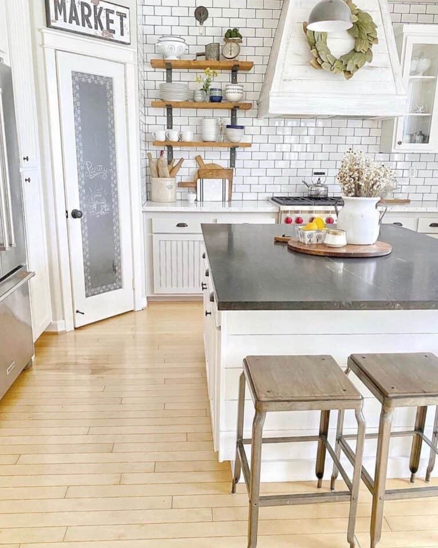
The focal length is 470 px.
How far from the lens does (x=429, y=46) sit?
4436 millimetres

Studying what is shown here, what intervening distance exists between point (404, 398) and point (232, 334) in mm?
682

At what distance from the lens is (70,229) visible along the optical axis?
12.2 feet

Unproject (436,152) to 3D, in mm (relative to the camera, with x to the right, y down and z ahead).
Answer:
(2153, -1203, 4644)

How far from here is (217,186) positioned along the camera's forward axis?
474 cm

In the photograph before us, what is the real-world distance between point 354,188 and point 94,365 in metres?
2.07

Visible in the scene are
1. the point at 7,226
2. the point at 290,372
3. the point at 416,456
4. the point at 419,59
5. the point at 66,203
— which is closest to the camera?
the point at 290,372

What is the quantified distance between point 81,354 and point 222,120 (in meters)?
2.77

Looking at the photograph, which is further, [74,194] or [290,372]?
[74,194]

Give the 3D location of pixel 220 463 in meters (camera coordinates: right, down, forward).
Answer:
(0.01, 0.89, 2.21)

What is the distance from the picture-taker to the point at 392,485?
2.07 meters

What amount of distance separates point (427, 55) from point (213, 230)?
3085 millimetres

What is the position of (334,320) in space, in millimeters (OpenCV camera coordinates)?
(478, 192, 1935)

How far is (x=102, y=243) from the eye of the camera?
3.98 metres

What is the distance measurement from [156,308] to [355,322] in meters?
2.77

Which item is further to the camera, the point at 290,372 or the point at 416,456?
the point at 416,456

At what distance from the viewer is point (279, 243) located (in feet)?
8.65

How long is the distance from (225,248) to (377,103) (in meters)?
2.39

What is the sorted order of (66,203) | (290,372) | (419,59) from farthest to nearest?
(419,59), (66,203), (290,372)

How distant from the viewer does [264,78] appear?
15.0 feet

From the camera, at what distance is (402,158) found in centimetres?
500

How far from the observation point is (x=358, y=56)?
378cm

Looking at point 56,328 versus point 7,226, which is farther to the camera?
point 56,328
